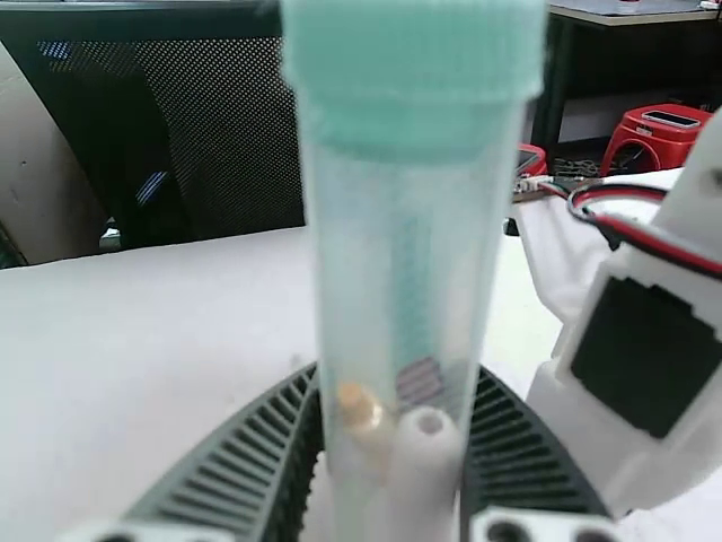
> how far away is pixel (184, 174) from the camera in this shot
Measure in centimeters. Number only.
62.1
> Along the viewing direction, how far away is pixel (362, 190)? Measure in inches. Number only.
3.1
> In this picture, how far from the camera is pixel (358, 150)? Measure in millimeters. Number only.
75
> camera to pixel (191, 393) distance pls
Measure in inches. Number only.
11.7
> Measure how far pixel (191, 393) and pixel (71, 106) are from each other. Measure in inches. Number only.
15.3
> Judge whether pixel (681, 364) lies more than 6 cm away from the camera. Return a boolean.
true
